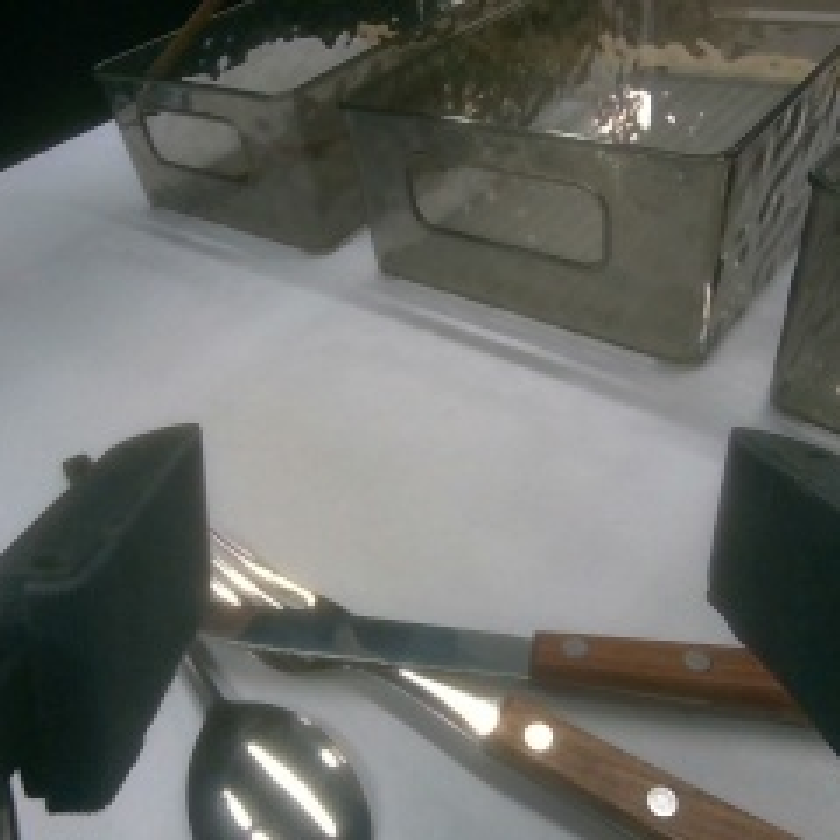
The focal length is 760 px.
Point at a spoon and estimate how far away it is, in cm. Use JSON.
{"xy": [271, 782], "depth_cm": 17.7}
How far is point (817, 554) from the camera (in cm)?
8.0
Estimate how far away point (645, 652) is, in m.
0.173
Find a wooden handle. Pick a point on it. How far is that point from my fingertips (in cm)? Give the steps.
Where the fingertips would meet: at (450, 478), depth ≈ 11.2 cm
Wooden handle: at (715, 673), depth ≈ 16.8 cm
Ahead = object depth - fingertip depth = 16.8 - 11.2 = 5.6 cm
Right of the fingertips ≈ 6.3 cm
Down from the fingertips ≈ 4.7 cm
Total distance = sqrt(ahead^2 + right^2 + down^2) = sqrt(5.6^2 + 6.3^2 + 4.7^2) = 9.7 cm
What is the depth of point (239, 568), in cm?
22.9
